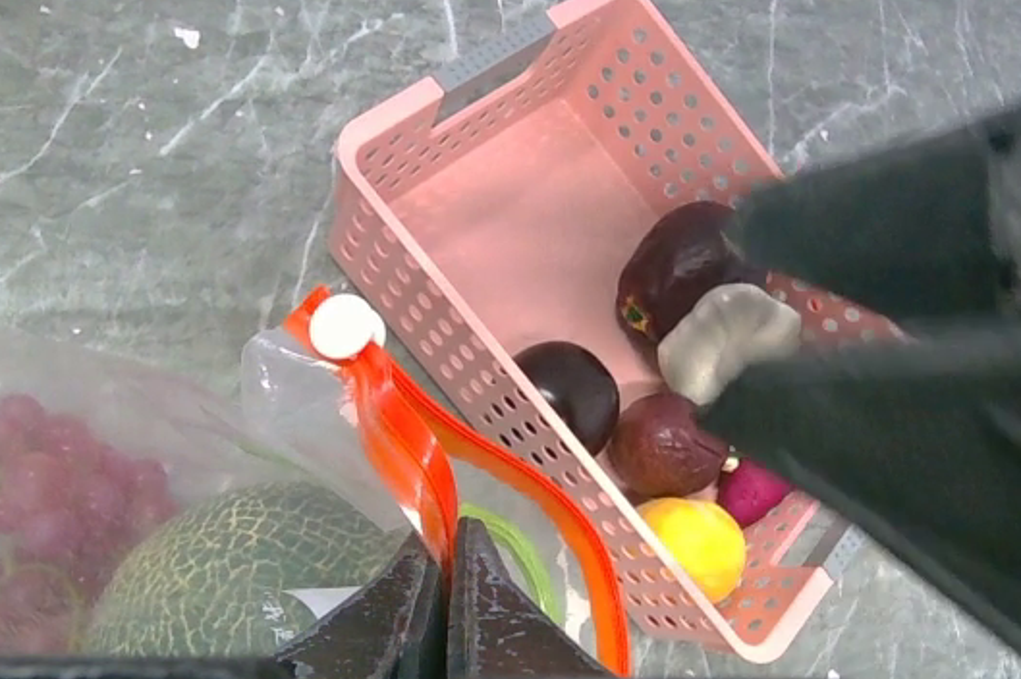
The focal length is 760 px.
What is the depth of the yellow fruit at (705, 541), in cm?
36.3
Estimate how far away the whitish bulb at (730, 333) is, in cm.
39.4
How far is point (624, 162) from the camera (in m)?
0.462
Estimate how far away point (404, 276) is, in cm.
33.3
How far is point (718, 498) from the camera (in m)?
0.431
